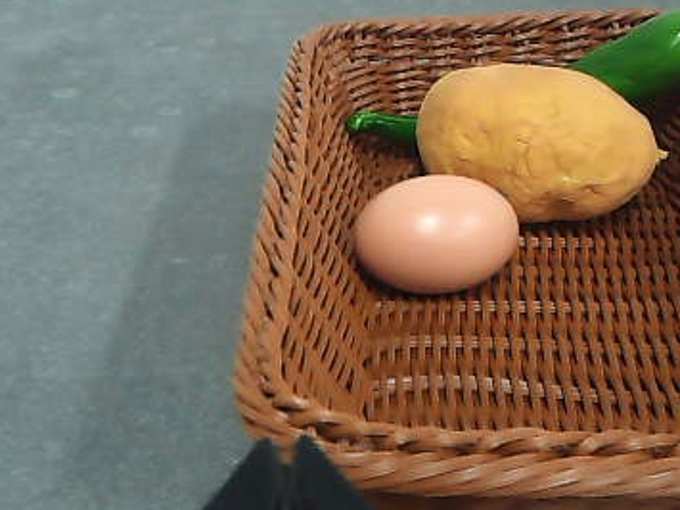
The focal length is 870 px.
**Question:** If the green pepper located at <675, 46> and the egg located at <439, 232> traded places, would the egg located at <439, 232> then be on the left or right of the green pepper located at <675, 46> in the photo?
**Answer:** Right

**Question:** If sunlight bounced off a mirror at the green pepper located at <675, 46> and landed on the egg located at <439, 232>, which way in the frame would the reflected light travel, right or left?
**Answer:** Left

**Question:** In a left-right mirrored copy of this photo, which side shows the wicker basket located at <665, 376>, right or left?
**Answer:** Left

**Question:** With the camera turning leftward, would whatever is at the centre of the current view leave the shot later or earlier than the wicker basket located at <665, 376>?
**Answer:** Later

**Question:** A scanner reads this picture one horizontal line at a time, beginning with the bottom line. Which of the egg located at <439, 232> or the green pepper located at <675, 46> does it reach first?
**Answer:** The egg

